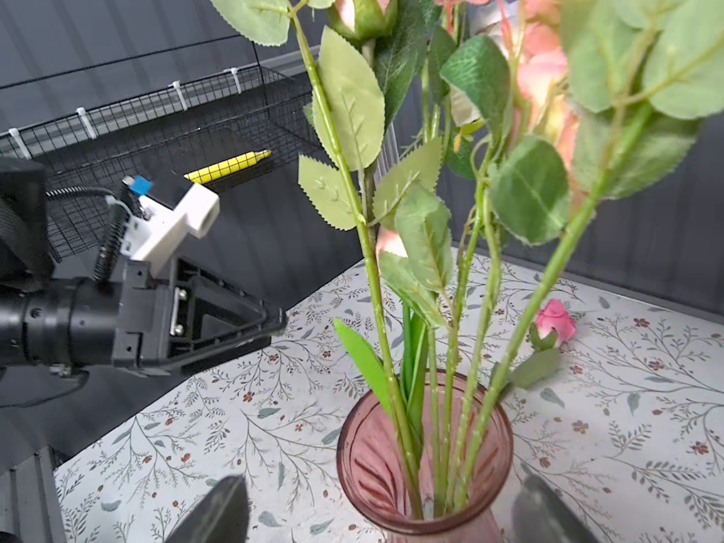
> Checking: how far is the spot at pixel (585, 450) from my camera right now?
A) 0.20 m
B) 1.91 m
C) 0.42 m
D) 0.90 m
C
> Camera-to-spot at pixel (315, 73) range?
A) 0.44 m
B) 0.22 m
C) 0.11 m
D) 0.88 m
B
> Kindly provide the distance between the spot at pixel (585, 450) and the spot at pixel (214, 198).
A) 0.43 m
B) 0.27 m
A
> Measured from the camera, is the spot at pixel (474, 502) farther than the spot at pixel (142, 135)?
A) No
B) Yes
A
